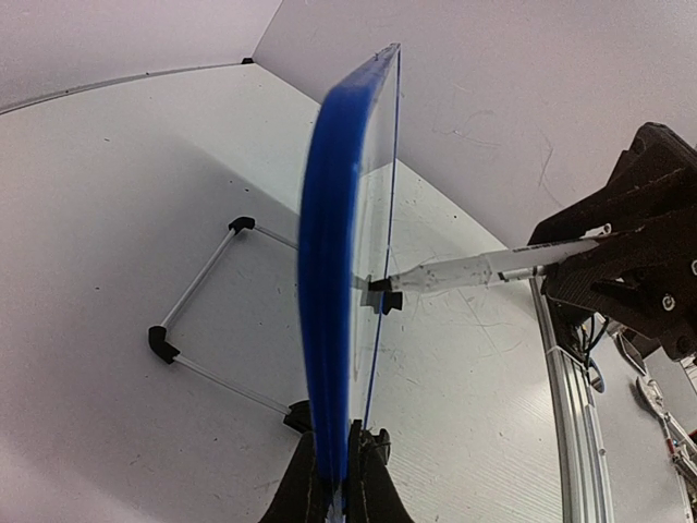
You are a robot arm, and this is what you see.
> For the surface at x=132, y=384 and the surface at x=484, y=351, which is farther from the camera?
The surface at x=484, y=351
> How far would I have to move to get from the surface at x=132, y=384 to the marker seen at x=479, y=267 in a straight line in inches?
7.9 inches
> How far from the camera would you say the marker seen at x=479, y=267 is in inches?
4.1 inches
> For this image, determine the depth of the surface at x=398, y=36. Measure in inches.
24.5 inches
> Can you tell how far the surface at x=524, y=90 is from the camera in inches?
23.4 inches
